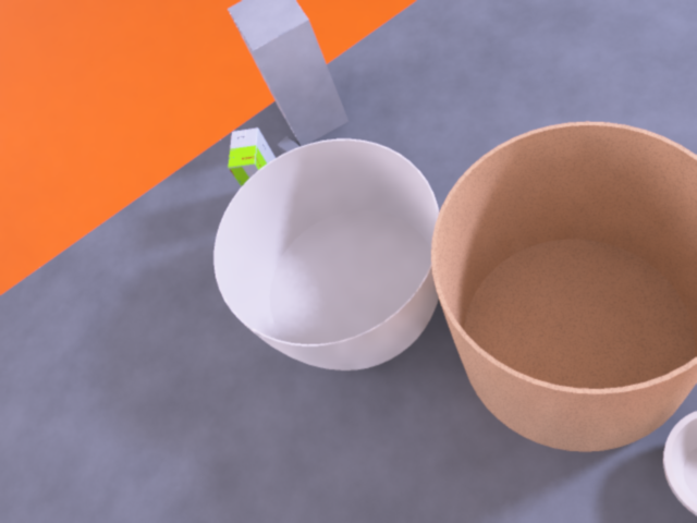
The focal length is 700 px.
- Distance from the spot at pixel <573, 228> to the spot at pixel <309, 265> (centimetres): 26.2
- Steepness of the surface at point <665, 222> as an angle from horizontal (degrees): 89
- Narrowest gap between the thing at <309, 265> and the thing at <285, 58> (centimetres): 9.2
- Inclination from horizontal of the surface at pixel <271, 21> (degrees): 0
